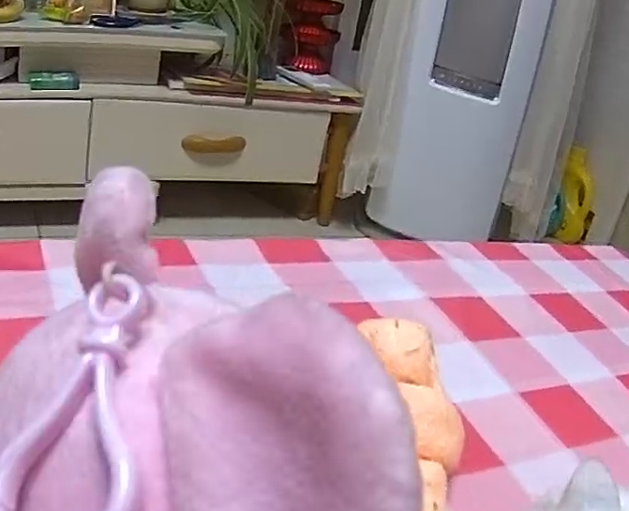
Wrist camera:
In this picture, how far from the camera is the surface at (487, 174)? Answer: 1.55 m
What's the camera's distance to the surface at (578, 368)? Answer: 0.47 m
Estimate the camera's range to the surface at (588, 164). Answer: 1.95 m
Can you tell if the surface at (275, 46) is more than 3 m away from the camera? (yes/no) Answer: no
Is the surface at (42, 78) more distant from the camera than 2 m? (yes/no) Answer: no
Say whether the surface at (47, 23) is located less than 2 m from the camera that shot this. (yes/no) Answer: yes
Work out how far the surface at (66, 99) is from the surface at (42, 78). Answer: 0.07 m
